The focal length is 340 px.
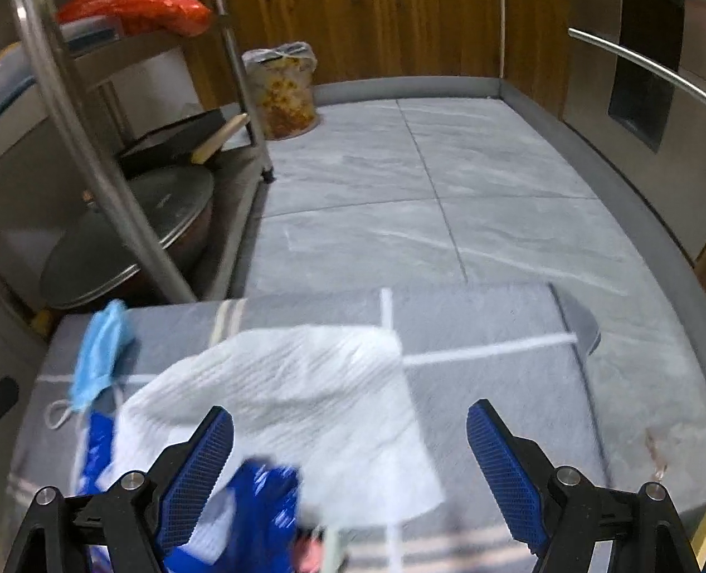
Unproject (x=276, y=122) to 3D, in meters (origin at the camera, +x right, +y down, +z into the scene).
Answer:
(-0.244, -0.535, 1.006)

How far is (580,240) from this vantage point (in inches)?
23.56

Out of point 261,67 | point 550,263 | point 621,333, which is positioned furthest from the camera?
point 261,67

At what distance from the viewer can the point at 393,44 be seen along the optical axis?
3.406ft

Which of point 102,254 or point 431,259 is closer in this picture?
point 102,254

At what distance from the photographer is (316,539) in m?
0.14

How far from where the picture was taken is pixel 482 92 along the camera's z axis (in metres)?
1.17

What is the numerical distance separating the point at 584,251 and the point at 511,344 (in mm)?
521

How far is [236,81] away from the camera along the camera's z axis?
64.5 centimetres

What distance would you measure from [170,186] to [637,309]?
2.664ft

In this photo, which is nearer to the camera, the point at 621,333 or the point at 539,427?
the point at 539,427

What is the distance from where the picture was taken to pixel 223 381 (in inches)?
6.72

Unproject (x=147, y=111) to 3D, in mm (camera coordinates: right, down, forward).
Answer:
(-620, -553, 812)

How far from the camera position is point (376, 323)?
24.0 cm

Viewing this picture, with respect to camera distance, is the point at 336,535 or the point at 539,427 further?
the point at 539,427

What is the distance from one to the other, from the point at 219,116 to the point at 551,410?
74.4 centimetres

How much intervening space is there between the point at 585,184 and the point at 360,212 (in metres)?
0.62

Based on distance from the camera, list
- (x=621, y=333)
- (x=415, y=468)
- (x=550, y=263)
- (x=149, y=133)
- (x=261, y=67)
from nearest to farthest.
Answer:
(x=415, y=468) < (x=621, y=333) < (x=550, y=263) < (x=149, y=133) < (x=261, y=67)

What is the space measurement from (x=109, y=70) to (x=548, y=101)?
1.09m

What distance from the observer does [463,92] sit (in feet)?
3.85

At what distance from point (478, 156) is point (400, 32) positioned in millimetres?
625

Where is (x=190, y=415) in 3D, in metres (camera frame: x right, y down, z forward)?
(-0.086, 0.066, 0.157)

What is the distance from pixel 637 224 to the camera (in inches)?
21.76
